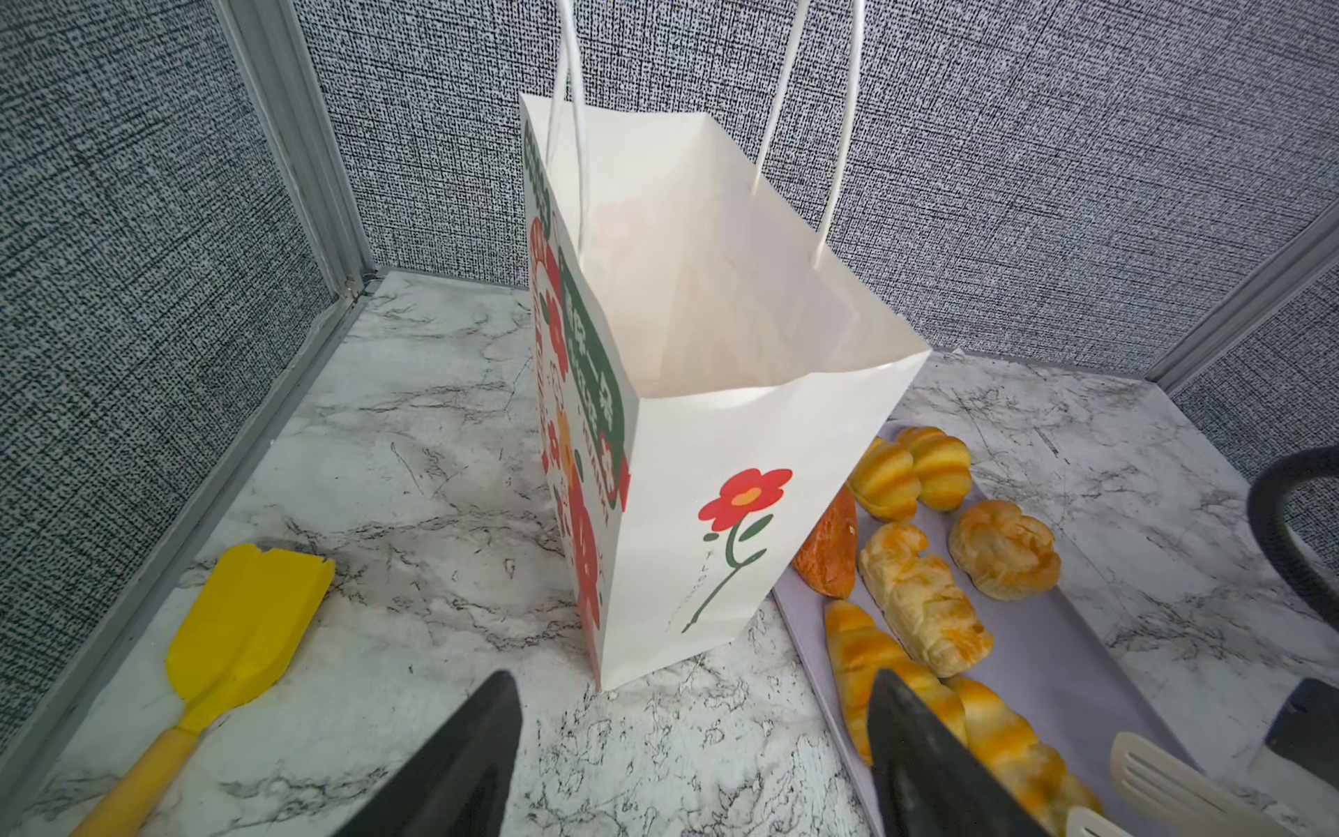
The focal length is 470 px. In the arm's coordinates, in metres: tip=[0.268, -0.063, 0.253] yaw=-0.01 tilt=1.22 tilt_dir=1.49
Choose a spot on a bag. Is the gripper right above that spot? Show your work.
Bag: at (723, 507)
Spot straight below the gripper: (605, 825)
Gap right in the picture ≈ 0.026 m
Gap up in the picture ≈ 0.079 m
Picture right, in the arm's axes = (cos(yaw), sin(yaw)) = (cos(-0.01), sin(-0.01)) = (1.000, -0.010)
Picture up, in the arm's axes = (-sin(yaw), cos(yaw)) = (0.010, 1.000)
Move = gap right × picture right + gap up × picture up = 0.026 × (1.000, -0.010) + 0.079 × (0.010, 1.000) = (0.027, 0.079) m
Goal = tip + move = (0.268, -0.063) + (0.027, 0.079) = (0.295, 0.016) m
Length of the move = √(0.027² + 0.079²) = 0.083 m
Lined up (within 0.02 m)? 0.083 ≥ 0.02, so no
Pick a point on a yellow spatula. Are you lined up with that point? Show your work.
Yellow spatula: at (238, 636)
Spot straight below the gripper: (605, 825)
Gap right in the picture ≈ -0.233 m
Gap up in the picture ≈ 0.083 m
Picture right, in the arm's axes = (cos(yaw), sin(yaw)) = (cos(-0.01), sin(-0.01)) = (1.000, -0.010)
Picture up, in the arm's axes = (-sin(yaw), cos(yaw)) = (0.010, 1.000)
Move = gap right × picture right + gap up × picture up = -0.233 × (1.000, -0.010) + 0.083 × (0.010, 1.000) = (-0.232, 0.085) m
Goal = tip + move = (0.268, -0.063) + (-0.232, 0.085) = (0.036, 0.022) m
Length of the move = √((-0.232)² + 0.085²) = 0.247 m
Lined up (within 0.02 m)? 0.247 ≥ 0.02, so no
